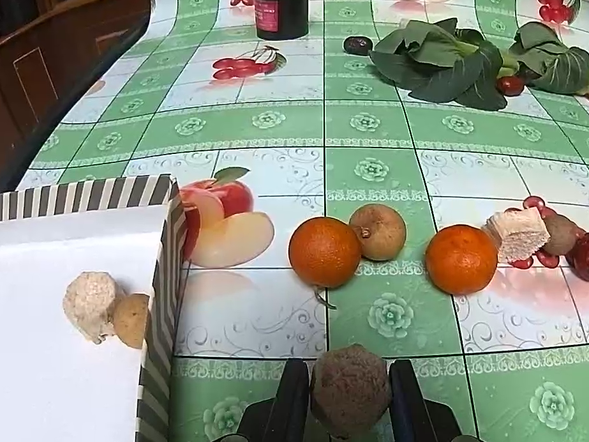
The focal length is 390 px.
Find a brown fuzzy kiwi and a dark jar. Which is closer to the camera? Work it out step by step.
Brown fuzzy kiwi: pixel (350, 400), depth ≈ 10.6 cm
Dark jar: pixel (281, 9), depth ≈ 32.4 cm
Depths: 10.6 < 32.4
Closer: brown fuzzy kiwi
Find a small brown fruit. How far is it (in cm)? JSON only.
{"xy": [131, 319], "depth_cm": 13.9}
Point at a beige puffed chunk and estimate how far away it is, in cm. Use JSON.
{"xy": [88, 303], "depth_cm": 14.4}
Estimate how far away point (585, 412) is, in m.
0.147
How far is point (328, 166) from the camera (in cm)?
23.0
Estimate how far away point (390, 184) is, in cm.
22.2
